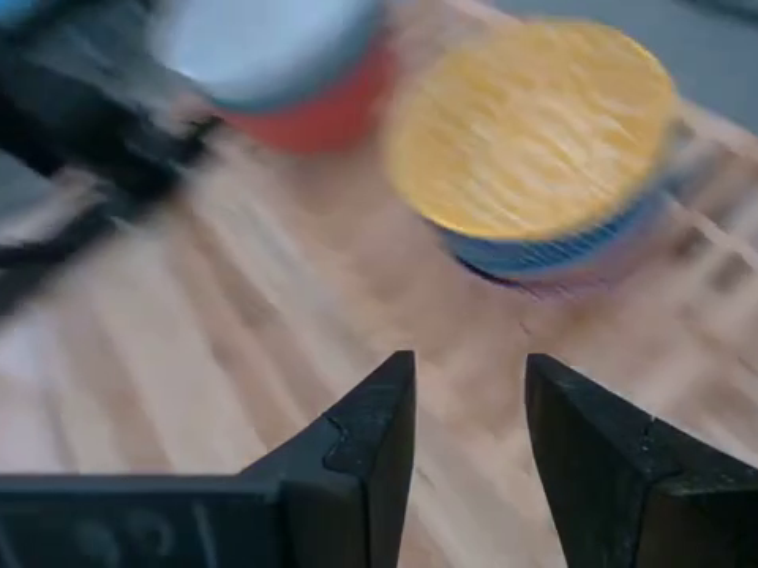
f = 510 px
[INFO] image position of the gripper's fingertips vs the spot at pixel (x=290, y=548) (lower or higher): higher
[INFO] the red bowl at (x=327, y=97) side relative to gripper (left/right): left
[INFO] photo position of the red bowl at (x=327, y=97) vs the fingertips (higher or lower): higher
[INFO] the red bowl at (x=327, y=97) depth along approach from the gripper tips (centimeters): 24.9
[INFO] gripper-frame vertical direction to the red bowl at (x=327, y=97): up
